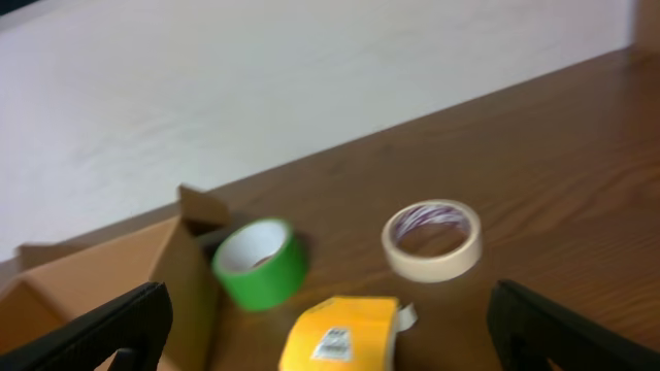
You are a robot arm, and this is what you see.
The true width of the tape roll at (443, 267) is 9.0 cm.
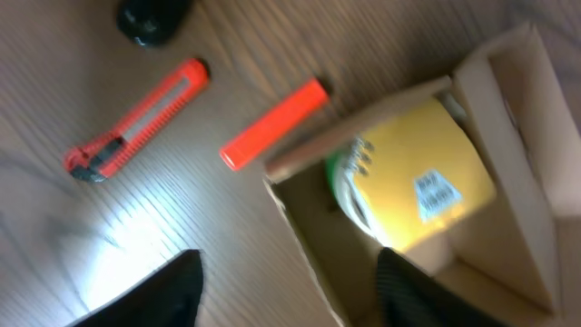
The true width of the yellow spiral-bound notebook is 8.4 cm.
